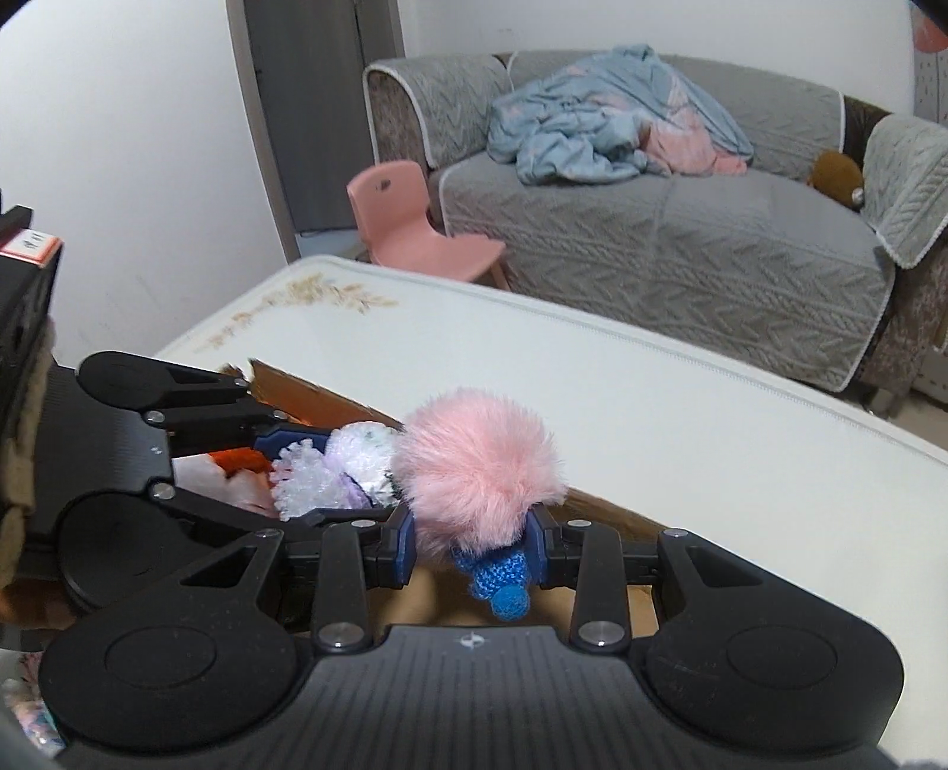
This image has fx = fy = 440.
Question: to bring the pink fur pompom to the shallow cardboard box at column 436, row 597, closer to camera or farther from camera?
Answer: Farther

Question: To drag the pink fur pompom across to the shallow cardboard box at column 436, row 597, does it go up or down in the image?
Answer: Down

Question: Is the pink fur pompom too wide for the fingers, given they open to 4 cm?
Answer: Yes

